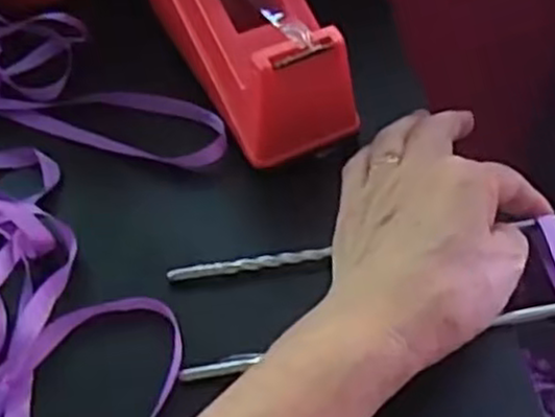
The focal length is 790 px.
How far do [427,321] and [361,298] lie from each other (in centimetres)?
2.5

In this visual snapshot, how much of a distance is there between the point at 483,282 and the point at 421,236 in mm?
29

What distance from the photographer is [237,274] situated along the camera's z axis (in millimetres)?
364

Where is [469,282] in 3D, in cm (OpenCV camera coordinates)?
(7.3, 2.8, 29.6)

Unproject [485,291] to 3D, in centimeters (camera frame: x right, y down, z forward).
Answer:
(8.1, 3.2, 30.0)

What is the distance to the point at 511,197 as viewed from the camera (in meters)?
0.356

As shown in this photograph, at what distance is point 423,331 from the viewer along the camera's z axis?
0.930 ft

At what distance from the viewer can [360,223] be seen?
34.1 centimetres

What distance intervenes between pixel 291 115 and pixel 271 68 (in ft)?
0.084

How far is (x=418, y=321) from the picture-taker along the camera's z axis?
284mm

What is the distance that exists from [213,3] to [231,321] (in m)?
0.156

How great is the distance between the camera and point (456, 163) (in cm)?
32.7

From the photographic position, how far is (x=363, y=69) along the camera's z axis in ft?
1.972

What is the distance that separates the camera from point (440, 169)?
32.9 centimetres

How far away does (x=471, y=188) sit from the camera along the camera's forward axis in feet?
1.048

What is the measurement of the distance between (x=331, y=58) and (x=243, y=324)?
0.421 feet

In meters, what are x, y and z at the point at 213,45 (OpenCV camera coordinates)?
(-0.031, -0.081, 0.395)
